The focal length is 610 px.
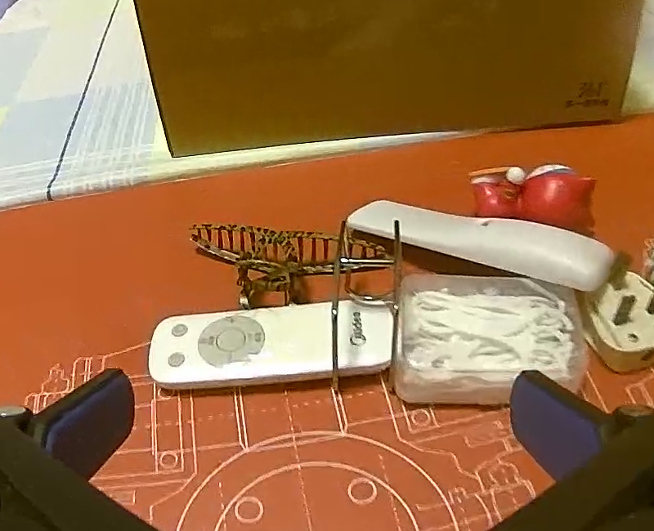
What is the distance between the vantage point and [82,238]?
357 mm

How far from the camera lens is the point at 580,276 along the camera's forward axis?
10.40 inches

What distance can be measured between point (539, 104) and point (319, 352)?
0.813 feet

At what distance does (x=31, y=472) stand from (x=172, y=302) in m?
0.247

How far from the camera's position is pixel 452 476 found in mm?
243

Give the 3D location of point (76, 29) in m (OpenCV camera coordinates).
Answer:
(-0.266, -0.247, 0.572)

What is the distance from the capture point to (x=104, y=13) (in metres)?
0.600

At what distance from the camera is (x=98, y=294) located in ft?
1.063

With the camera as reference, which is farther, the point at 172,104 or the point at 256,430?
the point at 172,104

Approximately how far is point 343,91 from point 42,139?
0.787 ft

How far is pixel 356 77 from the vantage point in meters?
0.373

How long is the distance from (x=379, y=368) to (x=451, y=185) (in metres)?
0.154

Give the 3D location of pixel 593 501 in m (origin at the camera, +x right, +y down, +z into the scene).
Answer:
(0.035, 0.031, 0.070)

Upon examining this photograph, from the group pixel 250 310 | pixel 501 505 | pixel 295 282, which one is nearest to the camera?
pixel 501 505

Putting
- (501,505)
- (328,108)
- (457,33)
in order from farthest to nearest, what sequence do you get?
(328,108) → (457,33) → (501,505)

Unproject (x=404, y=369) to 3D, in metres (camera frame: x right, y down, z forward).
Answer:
(0.033, 0.045, 0.257)

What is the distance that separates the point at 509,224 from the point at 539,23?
0.492 feet

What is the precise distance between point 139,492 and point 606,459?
214 millimetres

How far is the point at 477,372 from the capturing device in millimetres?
252

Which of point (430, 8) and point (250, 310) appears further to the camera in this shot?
point (430, 8)

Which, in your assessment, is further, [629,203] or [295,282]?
[629,203]

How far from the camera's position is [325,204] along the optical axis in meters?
0.368

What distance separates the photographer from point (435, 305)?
0.273 m
